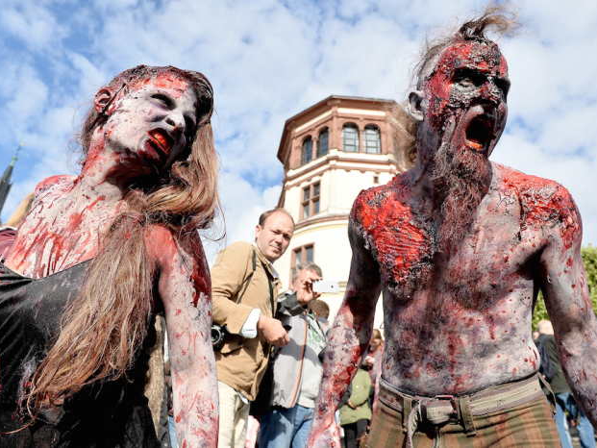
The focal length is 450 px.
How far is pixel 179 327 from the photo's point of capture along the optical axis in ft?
4.45

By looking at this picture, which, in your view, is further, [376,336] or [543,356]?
[376,336]

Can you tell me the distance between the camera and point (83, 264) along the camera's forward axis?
135 cm

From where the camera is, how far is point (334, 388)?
193cm

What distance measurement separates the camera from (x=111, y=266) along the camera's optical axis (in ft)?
4.27

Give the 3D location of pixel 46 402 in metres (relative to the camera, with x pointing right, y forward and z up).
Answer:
(-0.67, 1.20, -0.48)

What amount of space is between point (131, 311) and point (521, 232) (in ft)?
4.52

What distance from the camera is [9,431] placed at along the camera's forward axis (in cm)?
125

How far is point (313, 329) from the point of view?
13.9ft

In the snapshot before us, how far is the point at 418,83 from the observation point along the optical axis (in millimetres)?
2070

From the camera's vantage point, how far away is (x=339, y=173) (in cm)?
2539

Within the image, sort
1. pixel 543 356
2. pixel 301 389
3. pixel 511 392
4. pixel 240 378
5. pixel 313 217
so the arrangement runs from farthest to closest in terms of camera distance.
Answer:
1. pixel 313 217
2. pixel 543 356
3. pixel 301 389
4. pixel 240 378
5. pixel 511 392

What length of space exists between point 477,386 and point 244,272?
2109mm

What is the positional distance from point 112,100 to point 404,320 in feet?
4.63

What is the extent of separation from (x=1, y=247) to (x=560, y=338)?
2496 millimetres

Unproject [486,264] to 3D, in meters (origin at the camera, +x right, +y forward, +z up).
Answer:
(0.70, 1.65, -0.15)

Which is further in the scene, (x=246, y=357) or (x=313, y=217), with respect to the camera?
(x=313, y=217)

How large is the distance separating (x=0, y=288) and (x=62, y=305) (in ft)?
0.79

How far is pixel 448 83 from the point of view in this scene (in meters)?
1.82

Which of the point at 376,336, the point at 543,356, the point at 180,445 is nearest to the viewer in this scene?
the point at 180,445

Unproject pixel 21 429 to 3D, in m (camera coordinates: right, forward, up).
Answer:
(-0.76, 1.22, -0.56)

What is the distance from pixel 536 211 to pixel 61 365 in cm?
165

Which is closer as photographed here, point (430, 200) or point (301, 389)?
point (430, 200)
